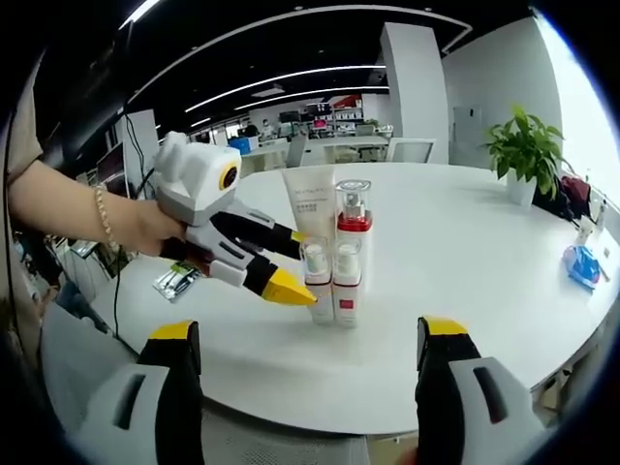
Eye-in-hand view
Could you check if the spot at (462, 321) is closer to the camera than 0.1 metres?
No

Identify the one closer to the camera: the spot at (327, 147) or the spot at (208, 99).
spot at (327, 147)

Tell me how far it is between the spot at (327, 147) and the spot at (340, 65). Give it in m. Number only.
2.80

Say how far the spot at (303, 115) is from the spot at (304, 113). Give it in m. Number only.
0.06

